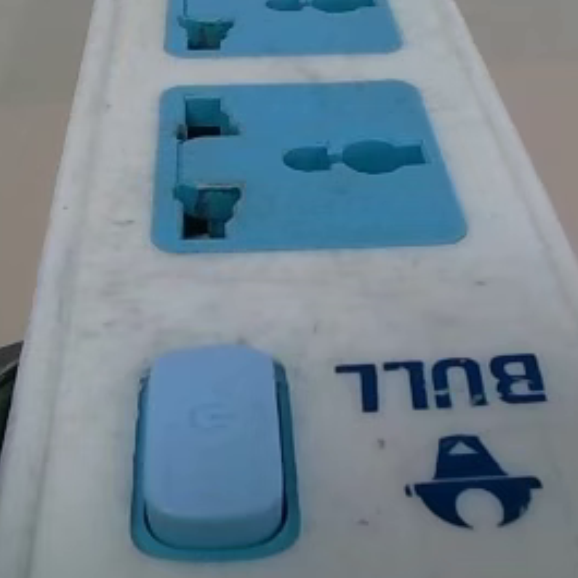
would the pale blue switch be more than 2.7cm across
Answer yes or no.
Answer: no
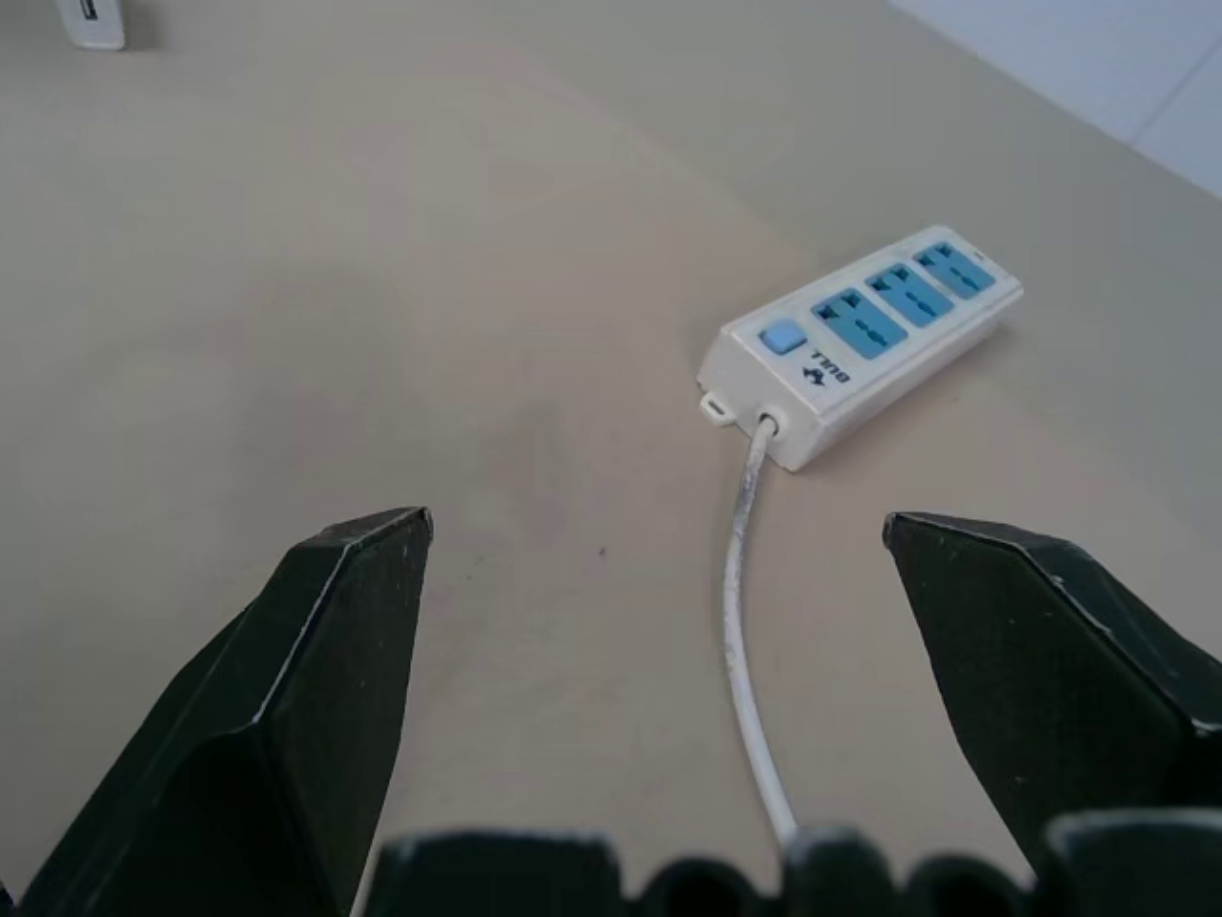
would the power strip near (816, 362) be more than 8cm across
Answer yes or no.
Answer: no
